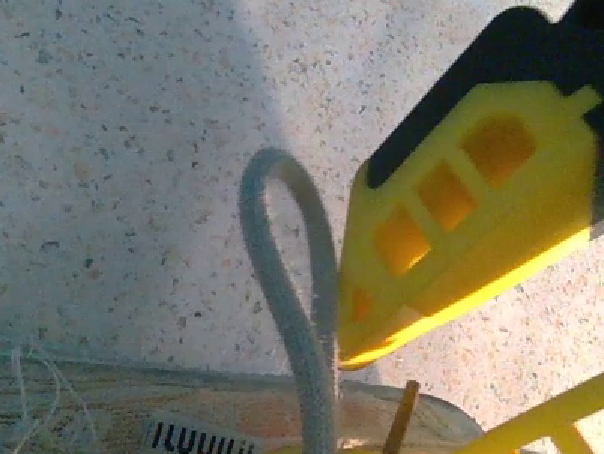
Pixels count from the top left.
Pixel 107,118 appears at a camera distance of 17.3 cm.
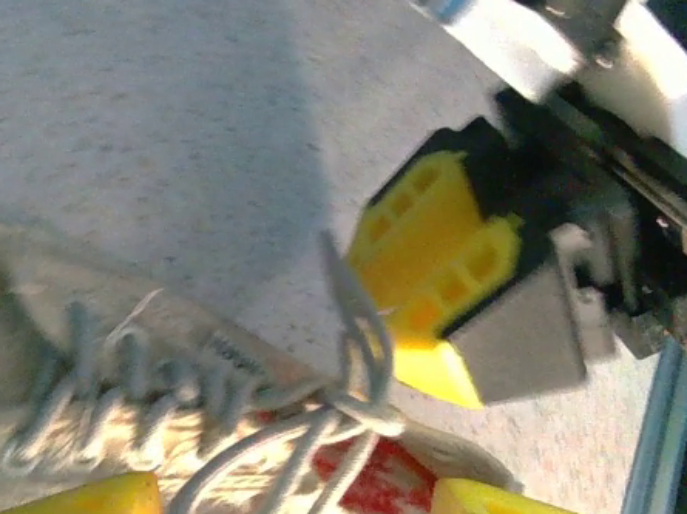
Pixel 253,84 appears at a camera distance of 30.5 cm.
